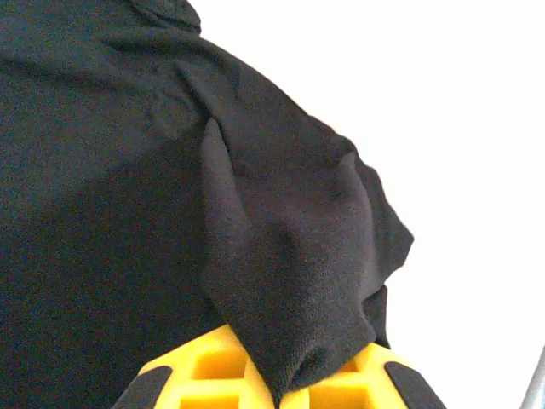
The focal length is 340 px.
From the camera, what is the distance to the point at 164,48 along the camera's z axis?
12.32 inches

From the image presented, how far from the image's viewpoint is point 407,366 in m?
0.062

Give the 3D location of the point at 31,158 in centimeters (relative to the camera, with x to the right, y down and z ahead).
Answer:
(-17.5, -3.3, 24.0)

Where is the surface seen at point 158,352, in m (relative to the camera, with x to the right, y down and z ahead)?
(-0.074, 0.096, 0.215)

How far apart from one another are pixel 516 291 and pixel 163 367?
38.5 centimetres

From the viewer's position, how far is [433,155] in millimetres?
389

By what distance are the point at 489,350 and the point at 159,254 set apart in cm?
29.3

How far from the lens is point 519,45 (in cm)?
49.1

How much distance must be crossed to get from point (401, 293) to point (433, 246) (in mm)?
69

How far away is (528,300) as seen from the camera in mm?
336

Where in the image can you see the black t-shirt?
(289, 273)

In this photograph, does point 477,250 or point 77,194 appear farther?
point 477,250

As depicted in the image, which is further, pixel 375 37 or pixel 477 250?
pixel 375 37

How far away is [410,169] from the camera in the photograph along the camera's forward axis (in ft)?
1.197

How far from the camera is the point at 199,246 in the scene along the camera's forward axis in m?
0.247

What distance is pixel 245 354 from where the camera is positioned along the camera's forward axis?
0.240ft

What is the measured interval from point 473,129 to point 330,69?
0.211 metres

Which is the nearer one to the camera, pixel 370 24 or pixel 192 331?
pixel 192 331
